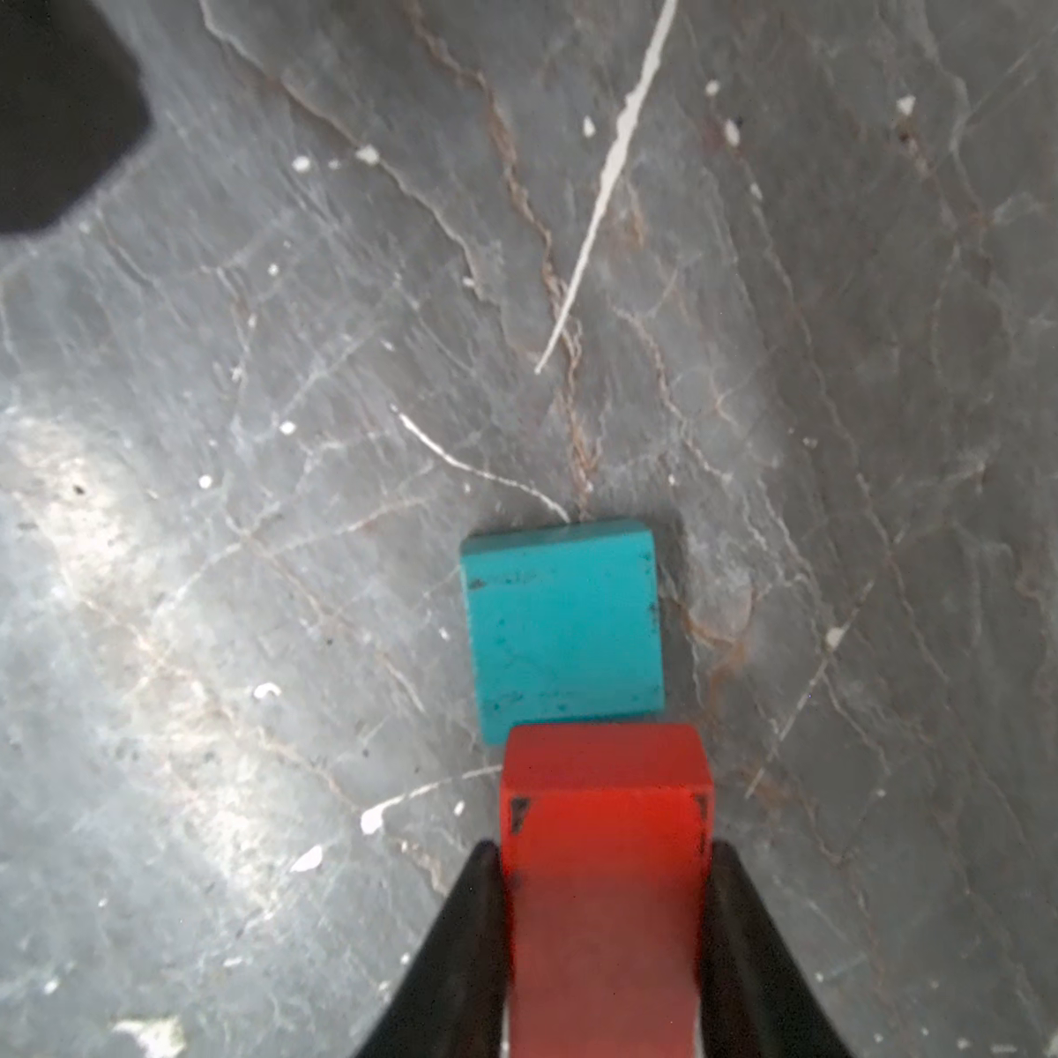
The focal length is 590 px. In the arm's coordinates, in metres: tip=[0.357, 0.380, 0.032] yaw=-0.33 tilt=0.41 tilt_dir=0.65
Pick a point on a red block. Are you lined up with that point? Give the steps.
Red block: at (605, 815)
Going straight down, the gripper lands at: (616, 868)
Offset right in the image ~ -0.004 m
Offset up in the image ~ 0.015 m
Image right, in the arm's axes = (cos(yaw), sin(yaw)) = (cos(-0.33), sin(-0.33)) = (0.946, -0.324)
Image up, in the arm's axes = (-sin(yaw), cos(yaw)) = (0.324, 0.946)
Move = offset right * image right + offset up * image up = -0.004 * (0.946, -0.324) + 0.015 * (0.324, 0.946) = (0.001, 0.015) m
Target = tip + move = (0.357, 0.380) + (0.001, 0.015) = (0.358, 0.395) m
Length of the move = sqrt(0.001**2 + 0.015**2) = 0.015 m
Lined up (within 0.02 m)? 0.015 < 0.02, so yes
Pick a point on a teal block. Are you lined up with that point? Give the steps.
Teal block: at (563, 630)
Going straight down, the gripper lands at: (616, 868)
Offset right in the image ~ -0.008 m
Offset up in the image ~ 0.036 m
Image right, in the arm's axes = (cos(yaw), sin(yaw)) = (cos(-0.33), sin(-0.33)) = (0.946, -0.324)
Image up, in the arm's axes = (-sin(yaw), cos(yaw)) = (0.324, 0.946)
Move = offset right * image right + offset up * image up = -0.008 * (0.946, -0.324) + 0.036 * (0.324, 0.946) = (0.004, 0.037) m
Target = tip + move = (0.357, 0.380) + (0.004, 0.037) = (0.361, 0.417) m
Length of the move = sqrt(0.004**2 + 0.037**2) = 0.037 m
Lined up (within 0.02 m)? 0.037 >= 0.02, so no
